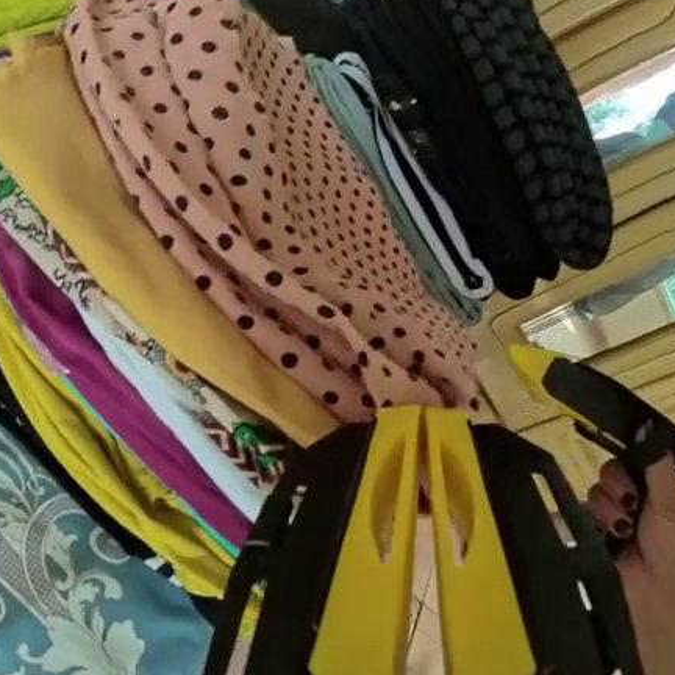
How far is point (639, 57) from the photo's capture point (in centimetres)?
59.4

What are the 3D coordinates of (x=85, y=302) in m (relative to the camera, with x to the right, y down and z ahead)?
(-0.112, -0.019, 0.183)

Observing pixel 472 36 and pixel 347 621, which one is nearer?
pixel 347 621

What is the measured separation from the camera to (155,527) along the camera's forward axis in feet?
0.732

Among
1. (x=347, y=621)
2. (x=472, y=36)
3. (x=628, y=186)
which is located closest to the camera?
(x=347, y=621)

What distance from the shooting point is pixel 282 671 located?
2.19 inches

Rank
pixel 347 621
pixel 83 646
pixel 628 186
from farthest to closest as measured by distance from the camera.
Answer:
pixel 628 186 → pixel 83 646 → pixel 347 621

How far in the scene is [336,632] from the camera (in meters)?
0.061

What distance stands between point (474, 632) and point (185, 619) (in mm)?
262

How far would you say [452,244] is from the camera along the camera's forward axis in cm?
44.9

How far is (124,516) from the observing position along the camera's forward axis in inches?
8.91

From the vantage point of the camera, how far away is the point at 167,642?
0.230 meters

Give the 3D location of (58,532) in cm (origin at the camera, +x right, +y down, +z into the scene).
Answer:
(-18.4, 11.1, 23.4)

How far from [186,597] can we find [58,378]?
0.530ft

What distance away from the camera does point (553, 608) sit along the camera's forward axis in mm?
58

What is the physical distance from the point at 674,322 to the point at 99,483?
102.1 cm

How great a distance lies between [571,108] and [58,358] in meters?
0.471

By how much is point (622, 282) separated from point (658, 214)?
0.524 feet

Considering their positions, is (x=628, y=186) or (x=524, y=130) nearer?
(x=524, y=130)

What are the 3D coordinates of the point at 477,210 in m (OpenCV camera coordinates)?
(0.140, -0.137, 0.440)

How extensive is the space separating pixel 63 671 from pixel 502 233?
52.0cm

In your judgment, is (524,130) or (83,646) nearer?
(83,646)

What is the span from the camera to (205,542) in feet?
0.754
